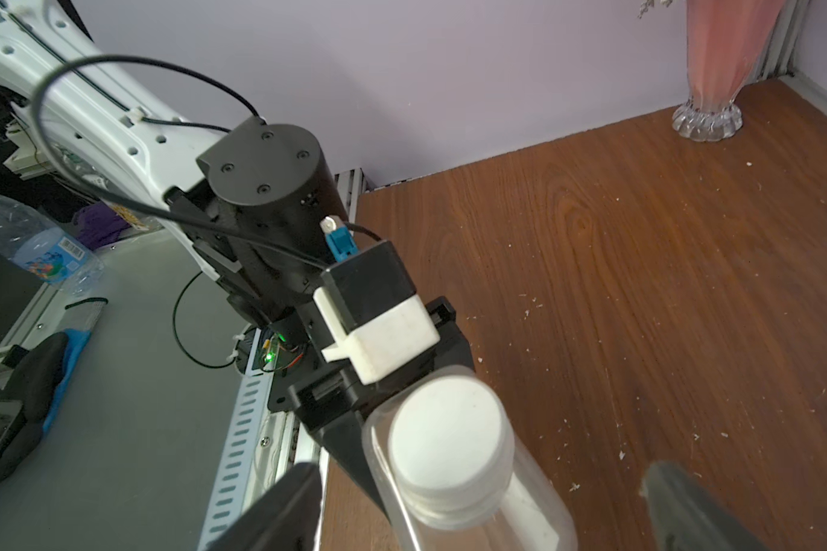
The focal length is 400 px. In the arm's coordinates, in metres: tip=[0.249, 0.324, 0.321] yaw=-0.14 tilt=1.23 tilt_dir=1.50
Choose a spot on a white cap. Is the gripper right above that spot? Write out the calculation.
White cap: pixel (452, 437)
Spot straight below the gripper: (488, 521)
Error right in the picture ~ -0.008 m
Error up in the picture ~ 0.017 m
Picture right, in the arm's axes = (cos(yaw), sin(yaw)) = (cos(-0.14), sin(-0.14)) = (0.990, -0.140)
Picture up, in the arm's axes = (-sin(yaw), cos(yaw)) = (0.140, 0.990)
Move = error right * picture right + error up * picture up = -0.008 * (0.990, -0.140) + 0.017 * (0.140, 0.990) = (-0.006, 0.018) m
Target = tip + move = (0.249, 0.324) + (-0.006, 0.018) = (0.243, 0.342) m
Length of the move = sqrt((-0.006)**2 + 0.018**2) = 0.019 m
Lined up (within 0.02 m)? 0.019 < 0.02, so yes
